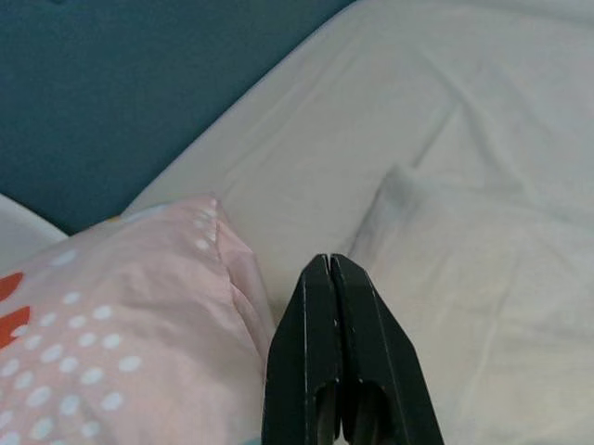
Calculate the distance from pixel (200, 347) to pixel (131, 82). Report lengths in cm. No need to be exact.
43 centimetres
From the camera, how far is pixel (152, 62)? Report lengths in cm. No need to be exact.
57 centimetres
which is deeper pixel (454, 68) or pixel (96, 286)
Pixel (454, 68)
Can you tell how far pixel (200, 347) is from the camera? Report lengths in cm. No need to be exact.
32 centimetres
